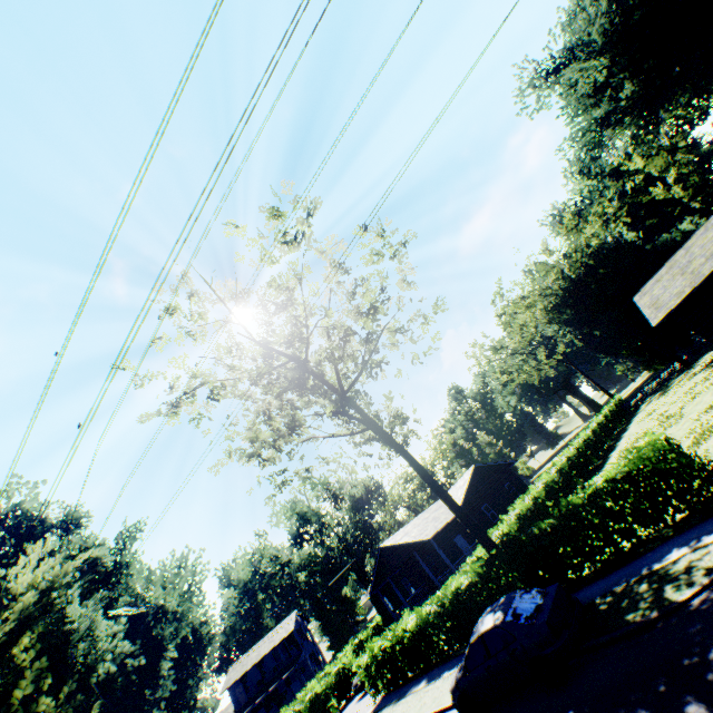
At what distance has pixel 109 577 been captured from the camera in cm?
3148

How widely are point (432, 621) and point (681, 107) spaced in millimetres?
58787

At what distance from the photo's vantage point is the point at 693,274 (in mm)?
18766

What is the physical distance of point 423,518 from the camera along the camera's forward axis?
32906 mm

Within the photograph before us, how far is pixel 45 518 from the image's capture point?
2852 cm

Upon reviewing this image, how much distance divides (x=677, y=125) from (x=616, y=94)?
1600 cm

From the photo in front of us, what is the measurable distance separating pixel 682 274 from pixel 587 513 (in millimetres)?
16682

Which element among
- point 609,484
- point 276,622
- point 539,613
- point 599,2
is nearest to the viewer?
point 539,613

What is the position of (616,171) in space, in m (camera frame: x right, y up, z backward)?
(38.47, 27.43, -52.72)

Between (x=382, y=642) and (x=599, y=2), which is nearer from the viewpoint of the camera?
(x=382, y=642)

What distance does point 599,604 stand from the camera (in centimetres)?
981

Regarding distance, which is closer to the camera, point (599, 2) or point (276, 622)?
point (599, 2)

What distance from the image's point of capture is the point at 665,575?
8539 millimetres

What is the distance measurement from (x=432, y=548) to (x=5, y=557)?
3448 centimetres

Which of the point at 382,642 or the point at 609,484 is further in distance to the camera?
the point at 382,642

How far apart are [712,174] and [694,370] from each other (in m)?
51.8

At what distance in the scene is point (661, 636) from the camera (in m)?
7.10

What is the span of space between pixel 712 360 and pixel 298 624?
198 ft

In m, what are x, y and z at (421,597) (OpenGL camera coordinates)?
(6.24, -23.09, -34.12)

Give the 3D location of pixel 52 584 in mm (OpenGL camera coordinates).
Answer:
(-3453, -2591, -4055)

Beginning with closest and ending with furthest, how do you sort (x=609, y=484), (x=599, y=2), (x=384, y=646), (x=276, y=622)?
(x=609, y=484) → (x=384, y=646) → (x=599, y=2) → (x=276, y=622)

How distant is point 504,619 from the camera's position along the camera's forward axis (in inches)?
368

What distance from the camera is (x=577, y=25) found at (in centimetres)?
4075
